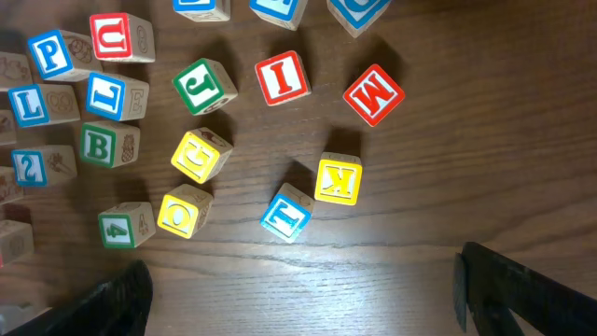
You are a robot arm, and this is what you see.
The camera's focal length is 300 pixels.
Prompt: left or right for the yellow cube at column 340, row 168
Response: The answer is right.

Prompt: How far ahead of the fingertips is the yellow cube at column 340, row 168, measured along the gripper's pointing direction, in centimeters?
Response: Roughly 12.0 centimetres.

